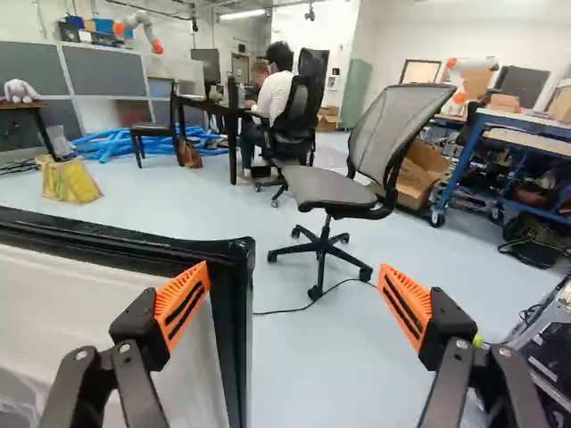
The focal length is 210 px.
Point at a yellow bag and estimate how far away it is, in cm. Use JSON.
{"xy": [72, 180], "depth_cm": 164.2}
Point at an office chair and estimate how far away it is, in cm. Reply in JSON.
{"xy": [338, 192], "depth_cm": 104.1}
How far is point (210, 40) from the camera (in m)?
6.49
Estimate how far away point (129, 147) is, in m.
2.83
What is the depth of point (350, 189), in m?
1.11
